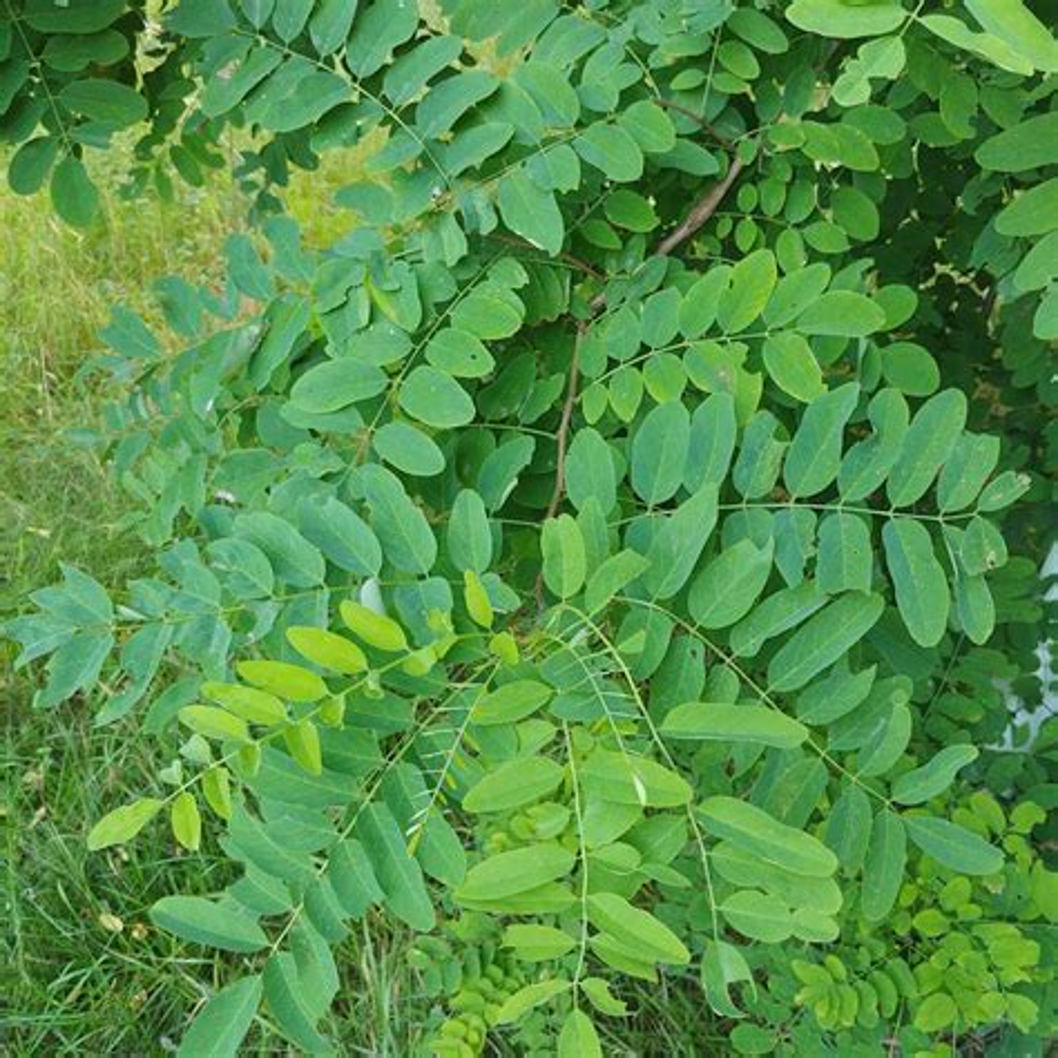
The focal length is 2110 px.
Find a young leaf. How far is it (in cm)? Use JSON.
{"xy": [766, 838], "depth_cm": 64.0}
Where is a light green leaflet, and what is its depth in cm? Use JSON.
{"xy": [733, 724], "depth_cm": 64.4}
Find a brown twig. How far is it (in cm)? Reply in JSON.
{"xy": [699, 210], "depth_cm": 84.4}
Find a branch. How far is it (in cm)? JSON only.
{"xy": [565, 422], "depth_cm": 80.2}
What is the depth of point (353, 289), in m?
0.78
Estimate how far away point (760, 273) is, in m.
0.77
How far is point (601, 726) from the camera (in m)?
0.68
